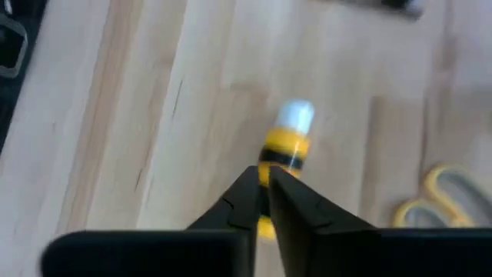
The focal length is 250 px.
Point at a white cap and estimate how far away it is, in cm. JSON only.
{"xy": [296, 115], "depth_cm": 18.6}
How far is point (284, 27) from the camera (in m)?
0.227
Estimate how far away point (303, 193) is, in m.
0.077
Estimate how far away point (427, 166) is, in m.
0.201
